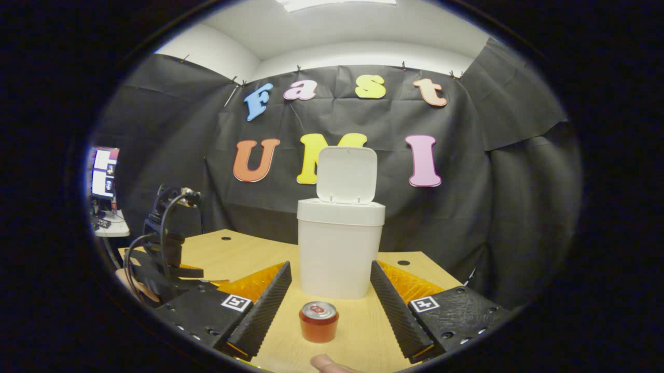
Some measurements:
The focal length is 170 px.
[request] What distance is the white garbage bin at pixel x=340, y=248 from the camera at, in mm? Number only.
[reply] 348
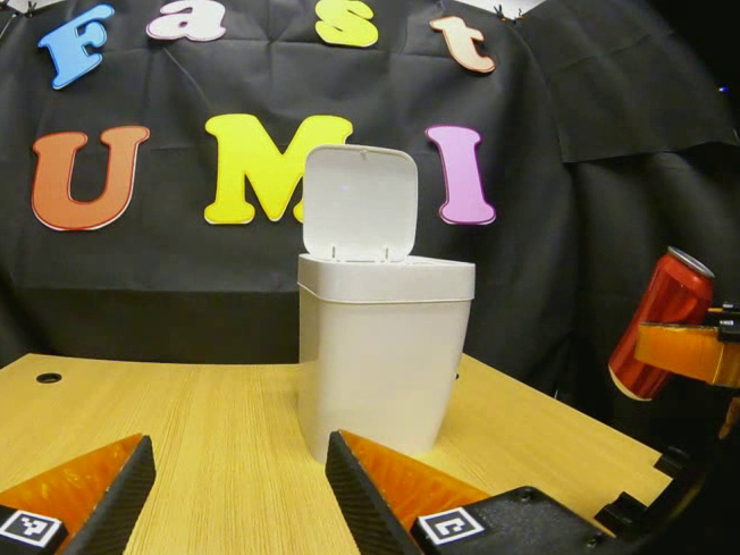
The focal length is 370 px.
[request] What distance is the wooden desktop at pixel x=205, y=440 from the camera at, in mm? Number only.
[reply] 380
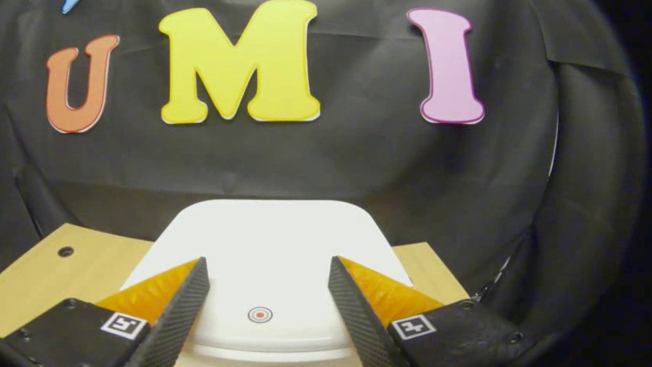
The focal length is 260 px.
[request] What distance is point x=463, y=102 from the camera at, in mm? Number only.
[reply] 459
